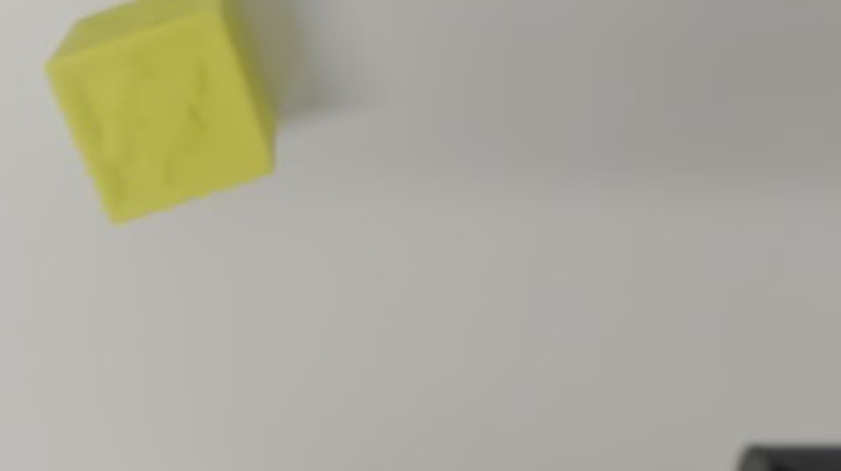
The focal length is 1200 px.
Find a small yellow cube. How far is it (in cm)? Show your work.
Position in the image: (158, 84)
Edge pixels: (131, 2), (196, 197)
Apparent size = sqrt((196 - 131)^2 + (197 - 2)^2) = 206 px
Actual size: about 6.6 cm
Distance from the camera = focal length * actual size / apparent size = 1200 * 6.6 / 206 = 38.4 cm
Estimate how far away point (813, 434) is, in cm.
43.9
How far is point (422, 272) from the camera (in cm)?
42.6
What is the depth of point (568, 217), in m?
0.42
